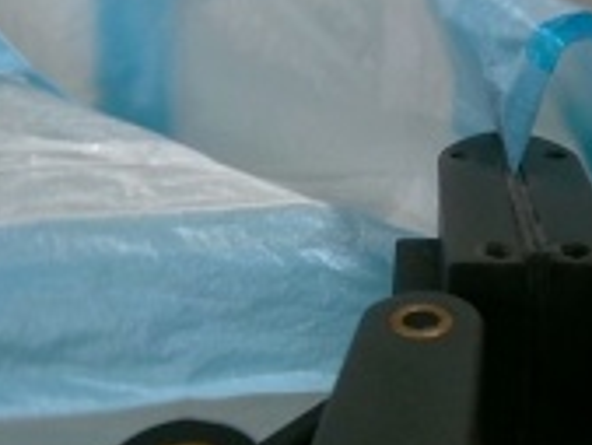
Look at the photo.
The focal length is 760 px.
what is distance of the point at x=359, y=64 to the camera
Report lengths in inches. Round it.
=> 6 inches.
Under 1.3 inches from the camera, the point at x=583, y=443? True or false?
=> False.
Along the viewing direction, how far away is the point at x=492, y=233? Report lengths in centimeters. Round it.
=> 8 centimeters.
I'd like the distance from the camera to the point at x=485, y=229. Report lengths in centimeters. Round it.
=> 8 centimeters.
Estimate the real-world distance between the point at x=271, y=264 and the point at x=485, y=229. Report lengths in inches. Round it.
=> 2 inches.
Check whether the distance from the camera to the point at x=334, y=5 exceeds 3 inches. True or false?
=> True.
